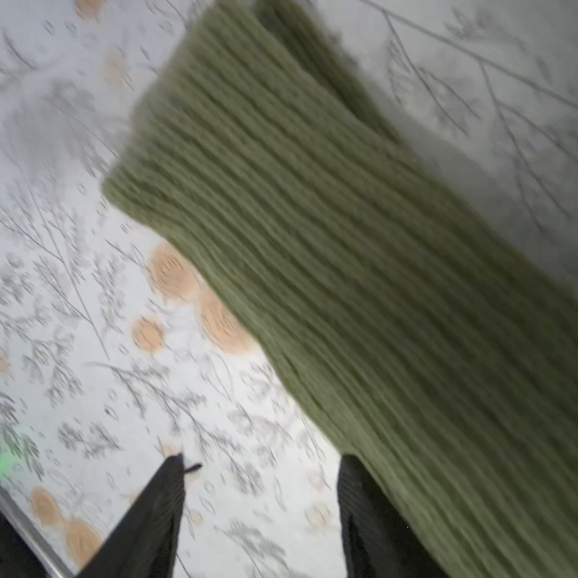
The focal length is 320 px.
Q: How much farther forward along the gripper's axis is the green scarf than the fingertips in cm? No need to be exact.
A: around 8 cm
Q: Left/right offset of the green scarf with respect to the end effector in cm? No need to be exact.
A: 1 cm to the right
